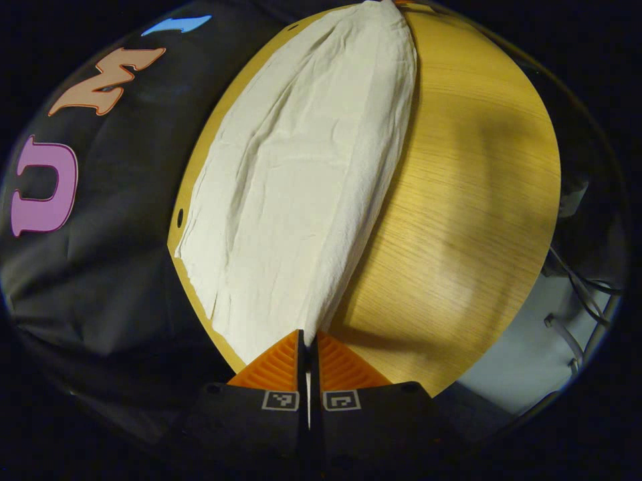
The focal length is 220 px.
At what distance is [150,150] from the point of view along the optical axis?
401 millimetres

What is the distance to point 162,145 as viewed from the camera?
0.423 m

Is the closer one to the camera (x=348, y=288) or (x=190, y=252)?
(x=348, y=288)

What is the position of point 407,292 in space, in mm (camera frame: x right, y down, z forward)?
(53, 35, 120)

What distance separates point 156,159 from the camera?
42.6cm

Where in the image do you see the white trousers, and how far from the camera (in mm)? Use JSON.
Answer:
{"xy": [297, 187], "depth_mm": 180}

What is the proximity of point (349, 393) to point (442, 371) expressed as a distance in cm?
7.9

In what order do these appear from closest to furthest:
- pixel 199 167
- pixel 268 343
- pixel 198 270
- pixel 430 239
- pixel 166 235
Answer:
pixel 430 239 < pixel 268 343 < pixel 198 270 < pixel 199 167 < pixel 166 235

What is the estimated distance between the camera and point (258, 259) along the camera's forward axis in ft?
0.688

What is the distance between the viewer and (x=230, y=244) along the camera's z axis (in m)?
0.251

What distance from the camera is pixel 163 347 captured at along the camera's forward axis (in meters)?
0.492

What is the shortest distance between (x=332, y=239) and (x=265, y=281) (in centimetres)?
9.4

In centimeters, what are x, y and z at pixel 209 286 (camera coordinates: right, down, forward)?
(-17.1, 8.0, 29.1)

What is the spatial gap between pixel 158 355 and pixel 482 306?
2.746 ft

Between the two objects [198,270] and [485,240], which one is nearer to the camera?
[485,240]

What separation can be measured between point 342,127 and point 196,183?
0.360 meters

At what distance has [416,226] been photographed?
0.392 ft

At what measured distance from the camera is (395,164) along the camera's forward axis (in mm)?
125
